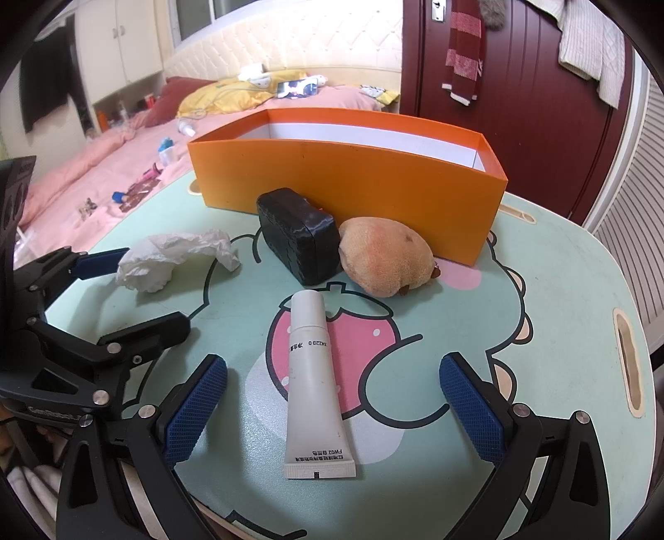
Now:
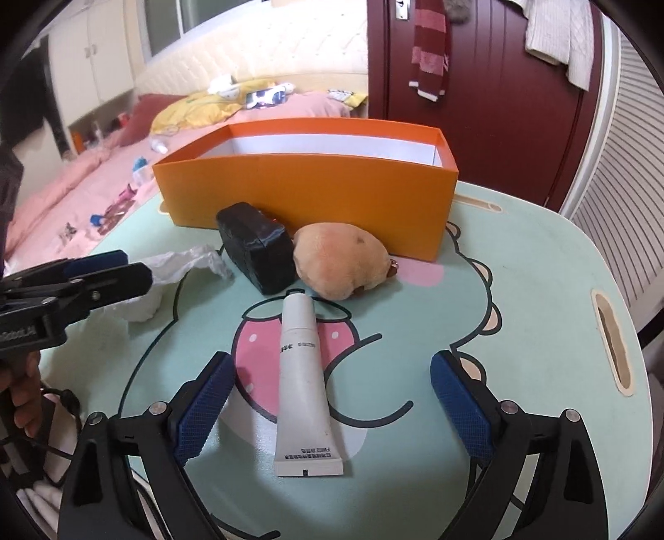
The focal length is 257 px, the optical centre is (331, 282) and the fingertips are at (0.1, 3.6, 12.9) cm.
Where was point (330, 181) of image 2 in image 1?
[379, 174]
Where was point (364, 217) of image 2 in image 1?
[410, 215]
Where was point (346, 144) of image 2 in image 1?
[390, 140]
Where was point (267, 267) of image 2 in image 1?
[311, 257]
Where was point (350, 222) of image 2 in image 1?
[396, 219]
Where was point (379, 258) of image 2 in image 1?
[425, 259]
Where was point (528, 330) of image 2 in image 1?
[555, 342]
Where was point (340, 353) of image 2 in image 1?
[381, 351]
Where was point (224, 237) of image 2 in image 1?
[264, 223]
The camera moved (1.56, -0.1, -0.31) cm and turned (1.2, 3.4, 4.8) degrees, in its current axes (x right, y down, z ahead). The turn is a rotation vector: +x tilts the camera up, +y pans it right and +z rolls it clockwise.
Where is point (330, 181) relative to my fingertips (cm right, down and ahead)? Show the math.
Match in image 1: (379, 174)
Lens distortion: too large to triangulate
Depth: about 14.2 cm
Right of the camera: about -0.1 cm
Down from the camera: about -5.9 cm
From the fingertips = (right, down, depth) - fingertips = (-0.1, -5.9, 14.2) - (0.1, 3.6, 12.9) = (-0.2, -9.5, 1.3) cm
Between the fingers? no
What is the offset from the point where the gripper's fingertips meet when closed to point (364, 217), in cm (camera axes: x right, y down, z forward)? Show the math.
Match in image 1: (410, 215)
Lens distortion: too large to triangulate
Depth: about 15.5 cm
Right of the camera = (x - centre x) * depth / focal length = (364 - 331) * 15.5 / 257 = 2.0 cm
Down from the camera = (y - centre y) * depth / focal length = (217 - 282) * 15.5 / 257 = -3.9 cm
From the fingertips = (right, down, depth) - fingertips = (2.0, -3.9, 15.5) - (0.1, 3.6, 12.9) = (1.9, -7.5, 2.6) cm
Between the fingers? no
